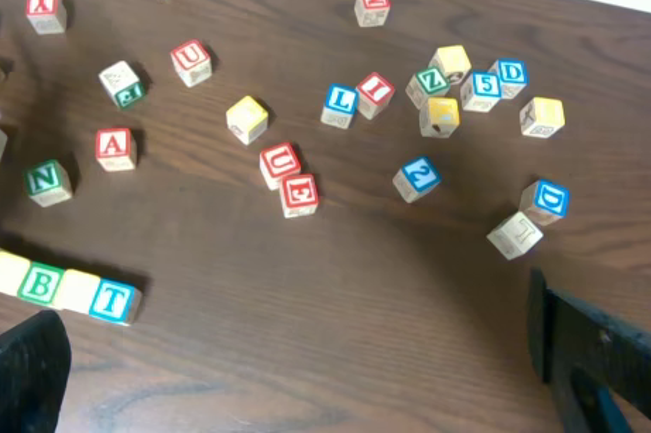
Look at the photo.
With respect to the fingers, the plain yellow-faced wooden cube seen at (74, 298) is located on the left.
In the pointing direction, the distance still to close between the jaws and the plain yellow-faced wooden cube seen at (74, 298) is 22 cm.
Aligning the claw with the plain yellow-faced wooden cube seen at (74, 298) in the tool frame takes 18 cm to the left and 17 cm down.
